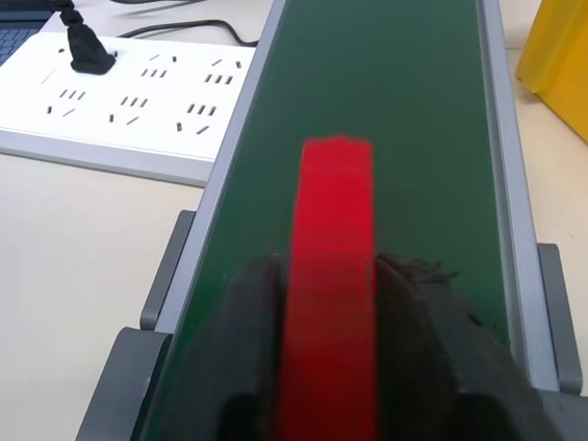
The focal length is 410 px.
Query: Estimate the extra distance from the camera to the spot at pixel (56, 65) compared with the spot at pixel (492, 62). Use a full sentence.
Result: Along the viewing axis, the spot at pixel (56, 65) lies beyond the spot at pixel (492, 62) by 10.8 cm.
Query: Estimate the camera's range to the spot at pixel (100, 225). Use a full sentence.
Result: The camera is separated from the spot at pixel (100, 225) by 22.1 cm.
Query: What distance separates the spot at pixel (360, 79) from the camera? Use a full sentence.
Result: The distance between the lens and the spot at pixel (360, 79) is 15.5 cm.
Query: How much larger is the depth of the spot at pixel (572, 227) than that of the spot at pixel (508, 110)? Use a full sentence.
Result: Measured from the camera, the spot at pixel (572, 227) sits behind the spot at pixel (508, 110) by 5.4 cm.
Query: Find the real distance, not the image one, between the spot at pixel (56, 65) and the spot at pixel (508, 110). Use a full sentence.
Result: The Euclidean distance from the spot at pixel (56, 65) to the spot at pixel (508, 110) measures 26.4 cm.
